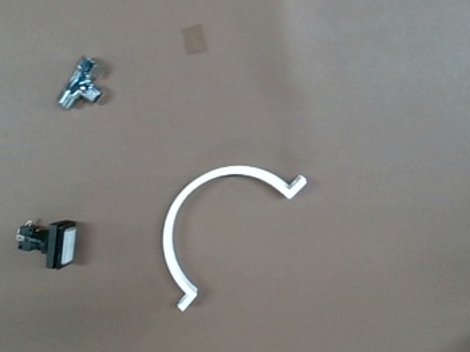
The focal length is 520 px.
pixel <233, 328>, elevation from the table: 0.0 centimetres
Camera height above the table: 57.7 centimetres
